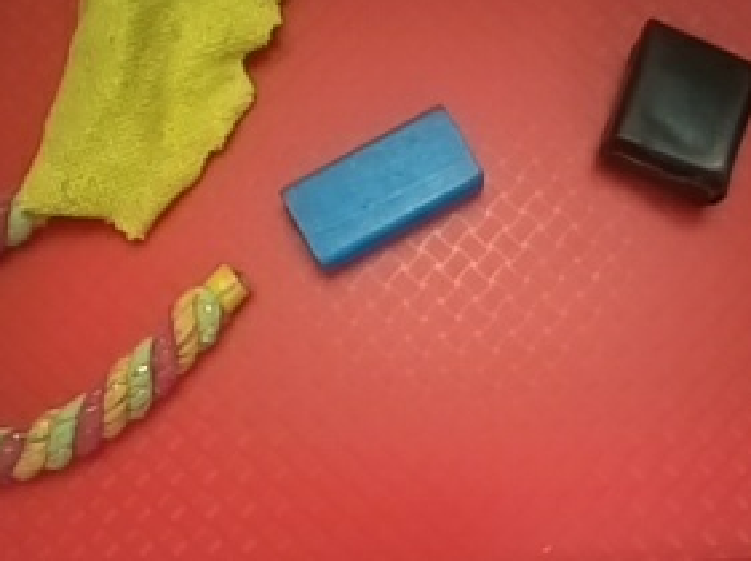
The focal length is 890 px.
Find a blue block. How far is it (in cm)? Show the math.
Pixel: (418, 169)
Opposite edges: (302, 233), (465, 146)
Size in pixels = sqrt((465 - 302)^2 + (233 - 146)^2) = 185 px
Real size ≈ 6.0 cm
Distance from the camera = focal length * real size / size in pixels = 890 * 6.0 / 185 = 28.9 cm
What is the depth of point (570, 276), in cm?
29.7
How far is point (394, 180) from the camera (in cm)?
28.8
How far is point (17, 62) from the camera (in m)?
0.301
